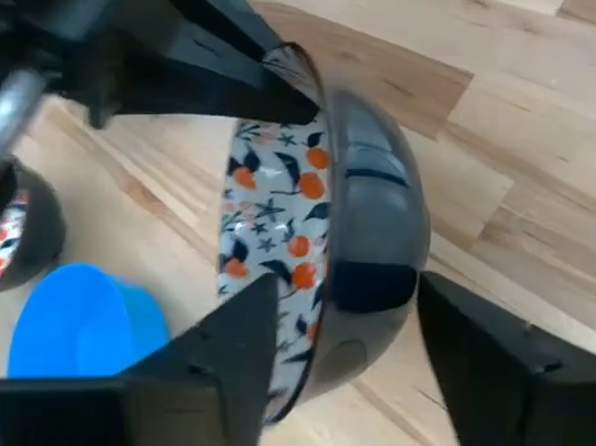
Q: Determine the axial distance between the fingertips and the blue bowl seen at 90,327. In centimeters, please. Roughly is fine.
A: approximately 17 centimeters
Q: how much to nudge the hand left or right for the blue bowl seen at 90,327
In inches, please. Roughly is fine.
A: 7 inches left
